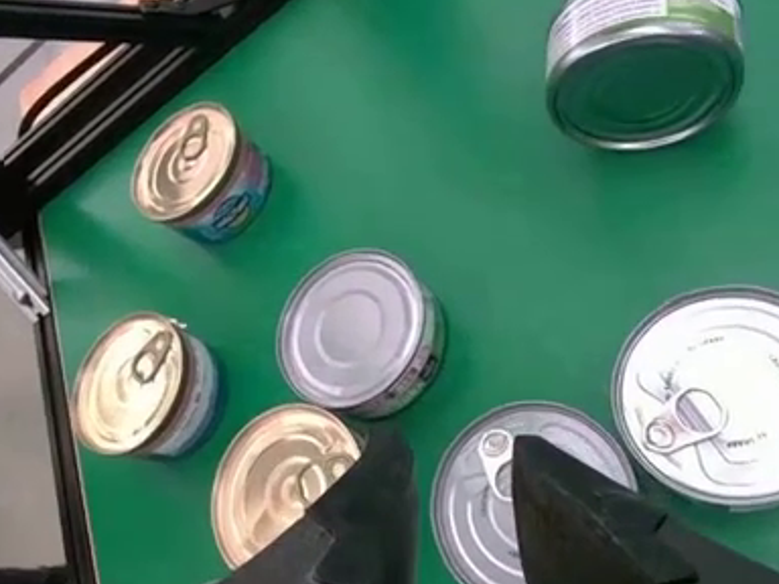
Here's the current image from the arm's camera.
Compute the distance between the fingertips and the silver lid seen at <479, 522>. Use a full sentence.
Distance from the claw tips to the silver lid seen at <479, 522> is estimated at 177 millimeters.
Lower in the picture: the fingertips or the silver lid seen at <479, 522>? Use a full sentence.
In the picture, the silver lid seen at <479, 522> appears lower than the fingertips.
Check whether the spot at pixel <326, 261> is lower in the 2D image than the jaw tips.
No.
